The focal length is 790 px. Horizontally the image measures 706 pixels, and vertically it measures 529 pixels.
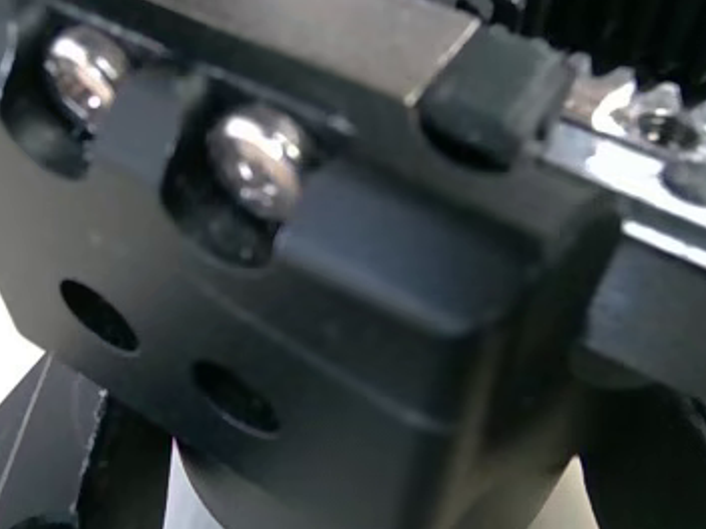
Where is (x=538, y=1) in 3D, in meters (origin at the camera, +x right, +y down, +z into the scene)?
(0.013, -0.019, 0.057)

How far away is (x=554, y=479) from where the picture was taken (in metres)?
0.083

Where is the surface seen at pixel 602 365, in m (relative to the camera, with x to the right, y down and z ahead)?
(0.016, 0.006, 0.052)

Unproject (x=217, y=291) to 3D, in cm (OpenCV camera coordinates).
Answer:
(-0.8, 0.2, 5.0)

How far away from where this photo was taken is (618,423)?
0.077 metres

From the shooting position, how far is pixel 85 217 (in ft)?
0.168

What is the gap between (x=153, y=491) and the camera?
78 millimetres

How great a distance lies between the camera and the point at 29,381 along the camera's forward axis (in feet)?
0.229

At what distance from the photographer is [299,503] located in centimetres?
6.0

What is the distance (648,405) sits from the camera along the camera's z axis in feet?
0.238

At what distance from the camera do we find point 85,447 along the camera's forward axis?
0.064m

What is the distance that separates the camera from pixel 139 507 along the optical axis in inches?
2.88
